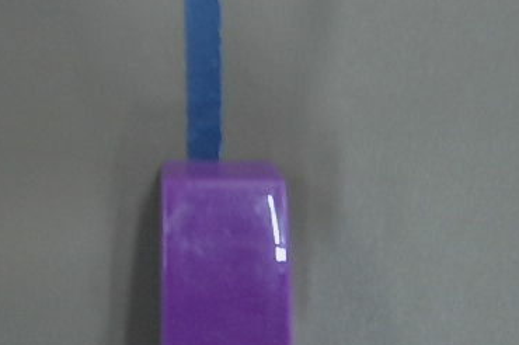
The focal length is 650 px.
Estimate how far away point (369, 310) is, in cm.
18.6
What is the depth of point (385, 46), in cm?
17.7
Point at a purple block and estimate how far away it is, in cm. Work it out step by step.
Position in the image: (226, 276)
Endpoints: (162, 291), (289, 291)
Apparent size = 289 − 162 = 127 px
Real size ≈ 3.0 cm
Depth = focal length × real size ÷ apparent size = 650 × 3.0 ÷ 127 = 15.4 cm
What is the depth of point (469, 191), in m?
0.182
